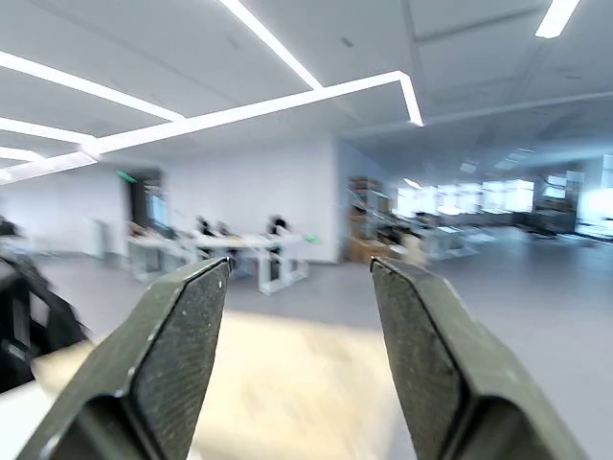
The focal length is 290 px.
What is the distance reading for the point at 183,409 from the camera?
0.07 meters

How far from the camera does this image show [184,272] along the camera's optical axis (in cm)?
8.1

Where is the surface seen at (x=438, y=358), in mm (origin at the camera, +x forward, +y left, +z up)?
(59, -27, -22)

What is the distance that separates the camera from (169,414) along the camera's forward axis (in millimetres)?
61

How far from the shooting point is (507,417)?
0.05 metres

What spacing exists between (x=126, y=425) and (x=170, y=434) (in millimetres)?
13

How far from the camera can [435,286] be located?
0.07m

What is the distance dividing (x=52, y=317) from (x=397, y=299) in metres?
1.01

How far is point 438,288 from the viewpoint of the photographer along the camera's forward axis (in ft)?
0.23

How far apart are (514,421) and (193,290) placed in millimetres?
70

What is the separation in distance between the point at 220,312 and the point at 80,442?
4.9 cm

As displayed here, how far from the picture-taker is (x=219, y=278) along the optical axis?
9.2 cm

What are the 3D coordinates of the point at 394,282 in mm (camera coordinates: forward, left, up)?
(80, -25, -9)

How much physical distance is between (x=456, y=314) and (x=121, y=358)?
0.223 ft

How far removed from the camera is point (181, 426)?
66 mm

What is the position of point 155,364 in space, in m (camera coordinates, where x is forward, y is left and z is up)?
(0.058, 0.029, -0.023)

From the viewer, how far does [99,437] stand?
0.05m

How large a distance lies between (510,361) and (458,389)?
0.037 ft
